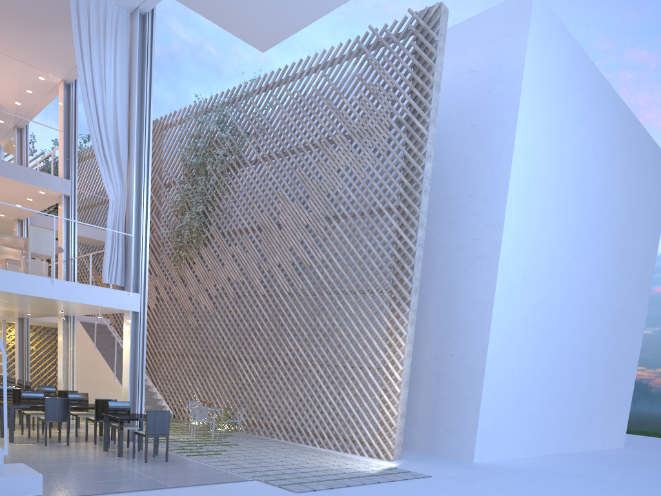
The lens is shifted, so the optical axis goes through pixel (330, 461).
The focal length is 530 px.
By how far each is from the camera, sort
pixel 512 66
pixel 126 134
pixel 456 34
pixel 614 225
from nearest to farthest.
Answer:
pixel 126 134 < pixel 512 66 < pixel 456 34 < pixel 614 225

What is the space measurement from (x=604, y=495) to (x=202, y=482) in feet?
10.9

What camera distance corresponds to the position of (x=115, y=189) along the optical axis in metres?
4.74

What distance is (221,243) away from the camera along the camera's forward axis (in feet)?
22.1

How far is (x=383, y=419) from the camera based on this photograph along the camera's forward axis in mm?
5363

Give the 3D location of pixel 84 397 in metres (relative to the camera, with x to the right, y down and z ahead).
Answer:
(-2.46, -0.64, 5.31)

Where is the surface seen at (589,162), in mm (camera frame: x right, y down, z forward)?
(3160, -3656, 6493)

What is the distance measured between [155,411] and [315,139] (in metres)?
3.61

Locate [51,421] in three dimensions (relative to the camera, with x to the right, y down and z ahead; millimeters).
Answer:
(-2359, -341, 4498)

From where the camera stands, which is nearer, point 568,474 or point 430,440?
point 568,474

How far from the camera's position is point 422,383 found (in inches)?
246

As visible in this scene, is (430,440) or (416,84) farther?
(430,440)

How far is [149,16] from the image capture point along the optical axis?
4583 mm

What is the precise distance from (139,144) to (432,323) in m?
3.42

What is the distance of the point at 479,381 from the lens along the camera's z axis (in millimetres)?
5704

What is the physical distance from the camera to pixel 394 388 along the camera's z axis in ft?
17.6

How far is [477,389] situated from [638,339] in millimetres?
4864

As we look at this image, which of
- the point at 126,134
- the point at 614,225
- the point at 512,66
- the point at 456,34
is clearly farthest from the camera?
the point at 614,225

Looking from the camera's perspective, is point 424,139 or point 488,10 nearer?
point 424,139

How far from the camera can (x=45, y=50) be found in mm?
5282

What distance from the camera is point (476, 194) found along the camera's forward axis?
18.5 ft

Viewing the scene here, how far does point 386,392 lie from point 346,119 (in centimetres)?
286

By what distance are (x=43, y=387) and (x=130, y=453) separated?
2.24m
